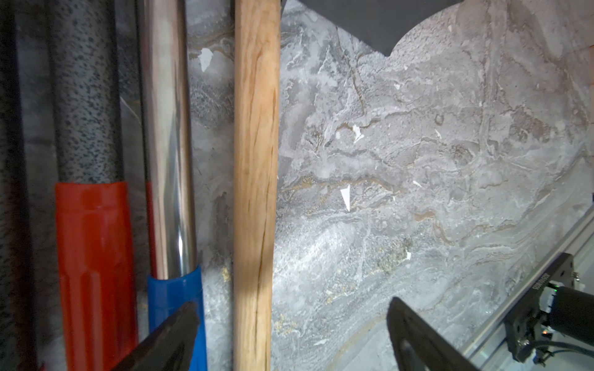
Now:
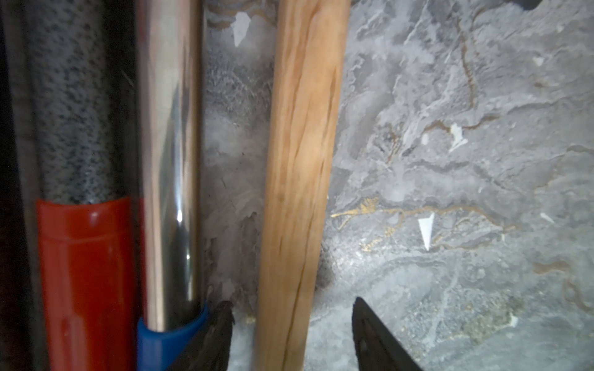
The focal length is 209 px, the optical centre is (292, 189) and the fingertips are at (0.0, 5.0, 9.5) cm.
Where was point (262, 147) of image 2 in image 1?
[227, 143]
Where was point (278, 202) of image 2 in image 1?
[245, 175]
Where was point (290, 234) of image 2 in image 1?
[255, 197]
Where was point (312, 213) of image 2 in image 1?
[268, 181]
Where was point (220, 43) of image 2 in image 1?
[191, 68]
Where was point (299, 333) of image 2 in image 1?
[267, 271]
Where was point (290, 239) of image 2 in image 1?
[255, 200]
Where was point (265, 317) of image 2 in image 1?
[241, 262]
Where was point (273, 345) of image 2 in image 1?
[249, 281]
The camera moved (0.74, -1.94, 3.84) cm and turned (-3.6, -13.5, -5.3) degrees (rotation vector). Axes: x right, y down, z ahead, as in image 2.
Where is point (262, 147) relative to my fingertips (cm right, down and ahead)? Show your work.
In image 1: (227, 143)
Lens distortion: small
With the camera's turn undone = (227, 143) rotated by (3.6, 13.5, 5.3) degrees = (282, 128)
Disparity in x = 282 - 262 = 20 px
Pixels from centre = 282 - 292 = -10 px
Depth = (focal length * move right - pixels from centre * move ahead) / disparity = (209 * 0.74 - (-10) * 3.84) / 20 = (154.66 - (-38.4)) / 20 = 193.06 / 20 = 9.7 cm
Right of the camera = (x - centre x) * depth / focal length = (262 - 292) * 9.7 / 209 = -1.4 cm
Down from the camera = (y - centre y) * depth / focal length = (147 - 189) * 9.7 / 209 = -1.9 cm
Offset = (right, down, depth) - fingertips = (-1.4, -1.9, 9.7) - (0.0, 5.0, 9.5) = (-1.4, -6.9, 0.2) cm
Would the fingertips close on that exact spot? no
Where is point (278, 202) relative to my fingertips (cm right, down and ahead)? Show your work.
In image 1: (245, 175)
Lens distortion: small
With the camera's turn undone = (245, 175) rotated by (3.6, 13.5, 5.3) degrees = (297, 160)
Disparity in y = 160 - 202 = -42 px
Pixels from centre = 160 - 189 = -29 px
Depth = (focal length * move down - pixels from centre * move ahead) / disparity = (209 * (-1.94) - (-29) * 3.84) / (-42) = (-405.46 - (-111.36)) / (-42) = -294.1 / (-42) = 7.0 cm
Right of the camera = (x - centre x) * depth / focal length = (278 - 292) * 7.0 / 209 = -0.5 cm
Down from the camera = (y - centre y) * depth / focal length = (202 - 189) * 7.0 / 209 = 0.4 cm
Offset = (right, down, depth) - fingertips = (-0.5, 0.4, 7.0) - (0.0, 5.0, 9.5) = (-0.5, -4.6, -2.5) cm
Would the fingertips close on that exact spot? no
